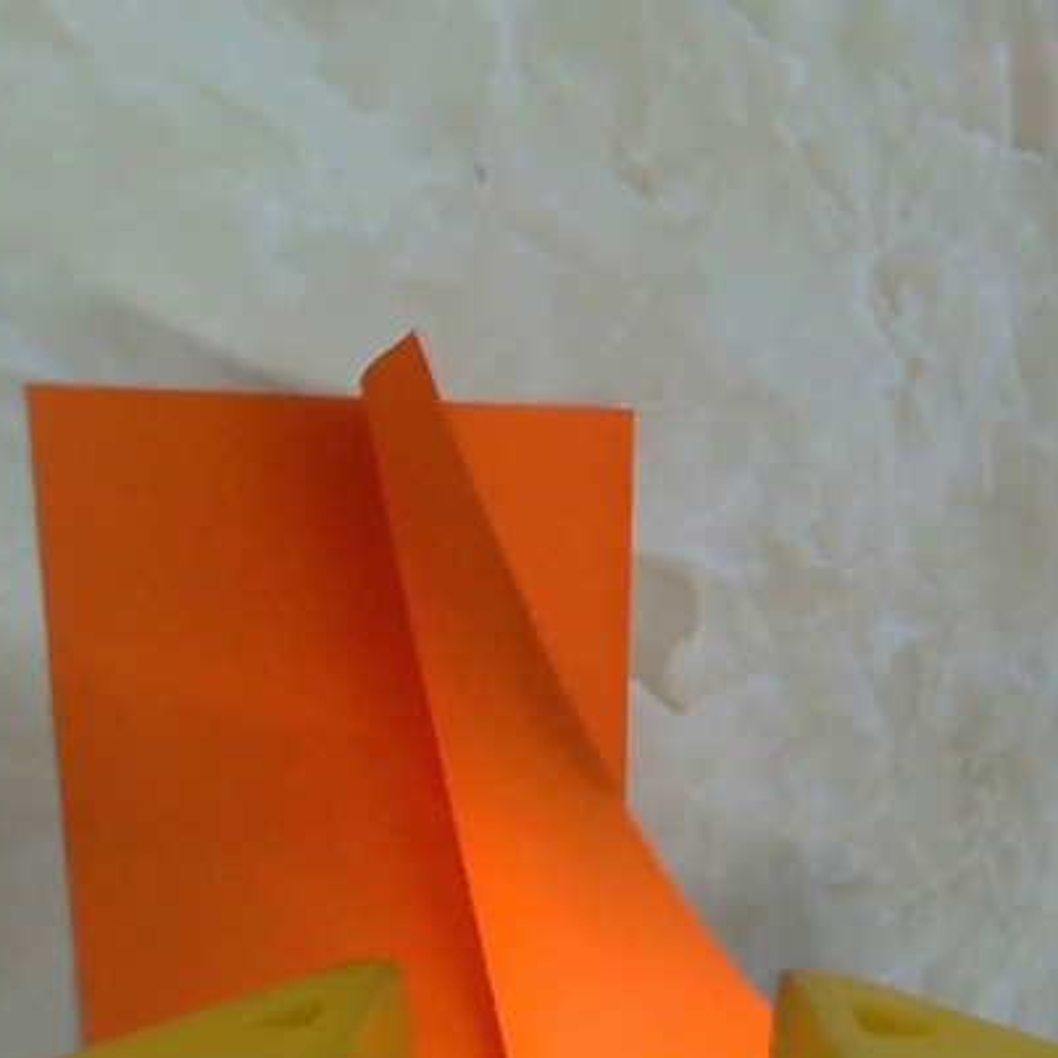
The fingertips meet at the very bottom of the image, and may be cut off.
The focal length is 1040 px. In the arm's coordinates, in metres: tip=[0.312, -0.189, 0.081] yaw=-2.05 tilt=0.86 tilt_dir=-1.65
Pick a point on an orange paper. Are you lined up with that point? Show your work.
Orange paper: at (340, 617)
Going straight down, the gripper lands at: (227, 840)
Error right in the image ≈ 0.018 m
Error up in the image ≈ 0.028 m
Image right, in the arm's axes = (cos(yaw), sin(yaw)) = (cos(-2.05), sin(-2.05)) = (-0.461, -0.887)
Image up, in the arm's axes = (-sin(yaw), cos(yaw)) = (0.887, -0.461)
Move = error right · image right + error up · image up = 0.018 · (-0.461, -0.887) + 0.028 · (0.887, -0.461) = (0.017, -0.029) m
Goal = tip + move = (0.312, -0.189) + (0.017, -0.029) = (0.329, -0.218) m
Length of the move = √(0.017² + (-0.029)²) = 0.034 m
Lined up (within 0.02 m)? 0.034 ≥ 0.02, so no
